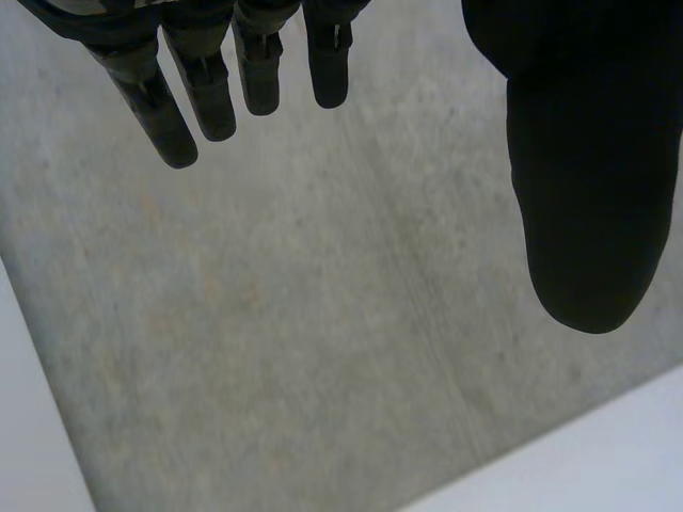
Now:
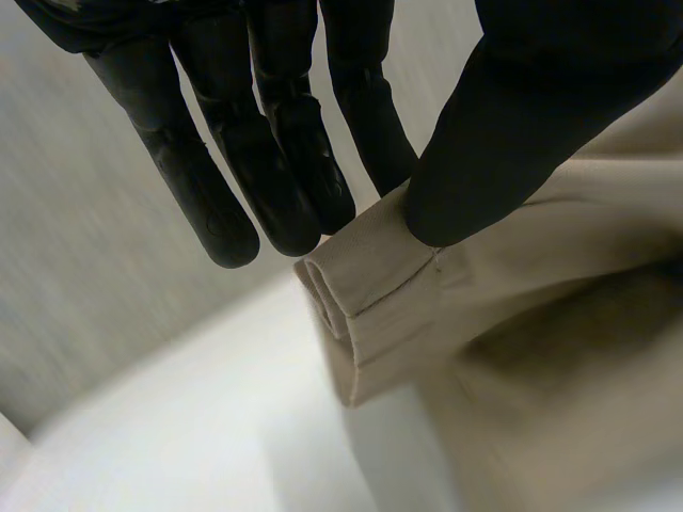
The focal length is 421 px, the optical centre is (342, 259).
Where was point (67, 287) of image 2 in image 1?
[216, 482]
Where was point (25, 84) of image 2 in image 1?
[225, 304]
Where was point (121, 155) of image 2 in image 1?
[285, 365]
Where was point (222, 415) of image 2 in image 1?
out of view
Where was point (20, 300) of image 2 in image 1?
[176, 489]
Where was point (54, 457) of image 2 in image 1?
out of view
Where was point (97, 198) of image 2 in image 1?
[259, 402]
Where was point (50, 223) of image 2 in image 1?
[216, 421]
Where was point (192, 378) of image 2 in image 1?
out of view
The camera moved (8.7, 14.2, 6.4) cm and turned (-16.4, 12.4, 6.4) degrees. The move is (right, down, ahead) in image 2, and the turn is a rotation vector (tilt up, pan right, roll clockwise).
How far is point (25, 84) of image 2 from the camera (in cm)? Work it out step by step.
In image 1: (225, 304)
Lens distortion: small
Corrected for the turn = (225, 304) rotated by (16.4, -12.4, -6.4) degrees = (117, 201)
Parallax in y = 201 − 84 = 117 px
Pixels from centre = 201 − 259 = -58 px
Depth = (focal length × move down − pixels from centre × move ahead) / parallax = (421 × 14.2 − (-58) × 6.4) / 117 = (5978.2 − (-371.2)) / 117 = 6349.4 / 117 = 54.3 cm
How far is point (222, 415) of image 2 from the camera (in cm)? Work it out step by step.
In image 1: out of view, so can't triangulate
Depth by eye ≈ 43.9 cm
